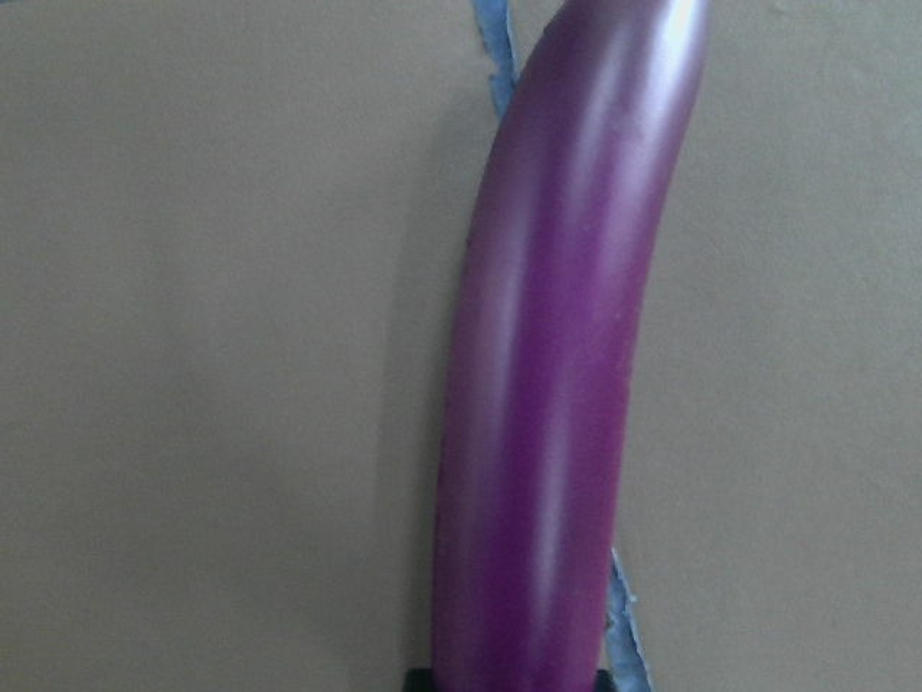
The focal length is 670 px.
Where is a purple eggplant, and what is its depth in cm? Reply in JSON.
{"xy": [591, 136], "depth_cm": 14.8}
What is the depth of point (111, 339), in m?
0.178
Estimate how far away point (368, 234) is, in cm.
18.4
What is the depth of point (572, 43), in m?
0.154
